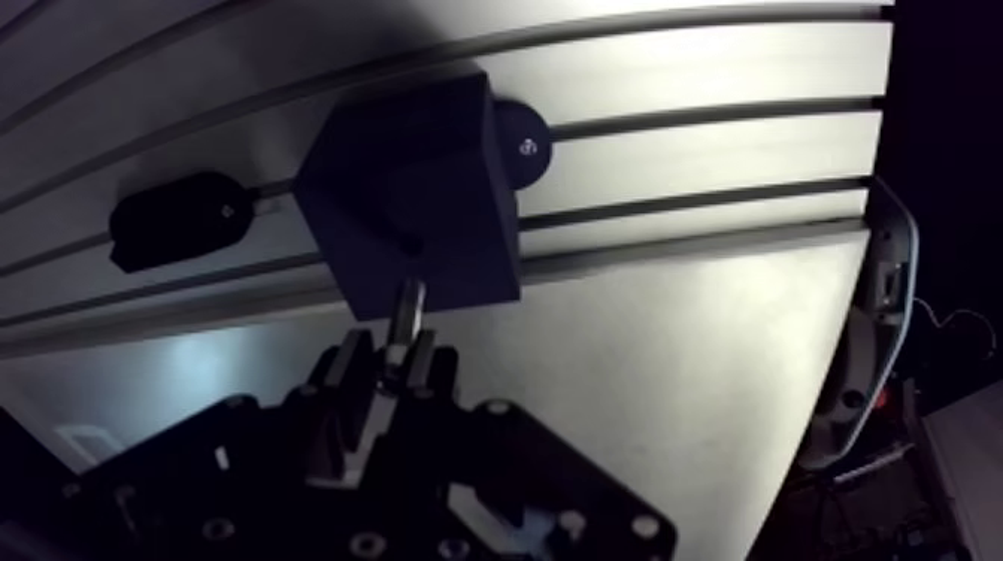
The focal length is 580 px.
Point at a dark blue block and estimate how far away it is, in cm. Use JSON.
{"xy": [405, 199], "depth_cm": 20.7}
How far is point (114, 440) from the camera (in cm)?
47.0
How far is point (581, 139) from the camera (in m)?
0.263
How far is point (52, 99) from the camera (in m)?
0.240
